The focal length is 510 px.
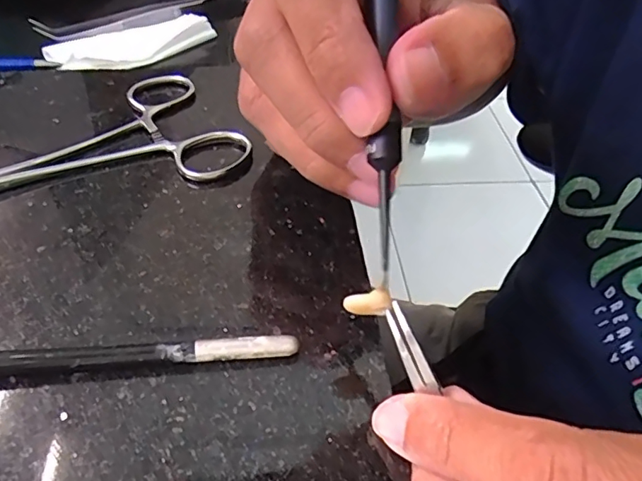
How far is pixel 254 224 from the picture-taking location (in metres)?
0.179

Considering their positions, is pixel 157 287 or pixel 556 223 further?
pixel 556 223

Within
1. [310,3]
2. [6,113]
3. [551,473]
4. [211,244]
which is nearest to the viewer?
[551,473]

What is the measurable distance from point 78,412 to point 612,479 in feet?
0.384

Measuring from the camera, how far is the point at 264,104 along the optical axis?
148mm

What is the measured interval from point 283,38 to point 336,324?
0.081 metres

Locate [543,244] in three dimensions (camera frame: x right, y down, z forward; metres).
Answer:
(0.126, 0.003, 0.316)

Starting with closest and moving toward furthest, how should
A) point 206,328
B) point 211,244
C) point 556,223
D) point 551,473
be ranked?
1. point 551,473
2. point 206,328
3. point 211,244
4. point 556,223

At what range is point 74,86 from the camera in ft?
0.765

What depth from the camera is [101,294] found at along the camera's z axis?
0.154m

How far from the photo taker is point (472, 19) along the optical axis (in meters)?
0.131

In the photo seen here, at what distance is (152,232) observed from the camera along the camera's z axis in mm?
173

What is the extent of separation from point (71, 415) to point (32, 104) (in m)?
0.159

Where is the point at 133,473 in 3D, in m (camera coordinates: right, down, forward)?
(-0.046, 0.057, 0.119)

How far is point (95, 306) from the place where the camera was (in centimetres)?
15.0

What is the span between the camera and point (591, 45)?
28.5 cm

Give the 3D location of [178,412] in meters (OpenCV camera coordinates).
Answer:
(-0.038, 0.045, 0.131)

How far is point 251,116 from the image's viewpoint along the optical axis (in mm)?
152

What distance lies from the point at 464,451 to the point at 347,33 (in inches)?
3.71

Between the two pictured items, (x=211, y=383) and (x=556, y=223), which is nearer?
(x=211, y=383)

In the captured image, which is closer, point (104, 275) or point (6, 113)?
point (104, 275)

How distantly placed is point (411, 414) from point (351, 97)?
0.076 metres

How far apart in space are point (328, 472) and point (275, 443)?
0.014 metres
